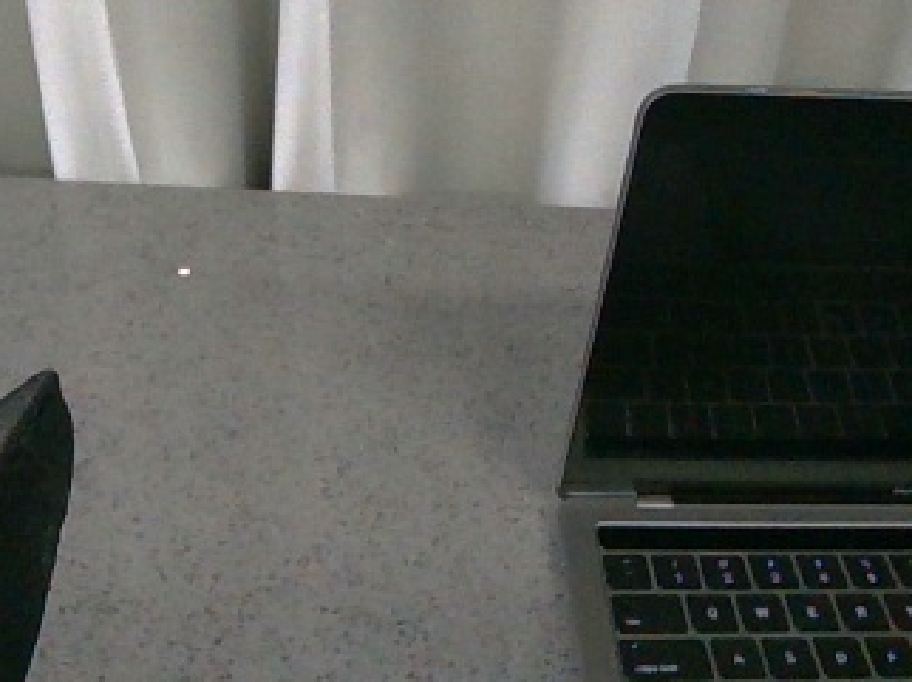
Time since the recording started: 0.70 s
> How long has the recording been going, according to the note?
The recording has been going for 0.70 s.
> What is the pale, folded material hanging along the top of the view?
It looks like a pale curtain.
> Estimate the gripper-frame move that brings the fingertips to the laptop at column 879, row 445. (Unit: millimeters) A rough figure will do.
166 millimeters to the right, 237 millimeters down, 247 millimeters forward.
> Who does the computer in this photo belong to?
The photo can't show who owns the computer.
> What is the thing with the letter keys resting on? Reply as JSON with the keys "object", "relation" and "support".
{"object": "laptop", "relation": "on", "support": "grey speckled surface"}
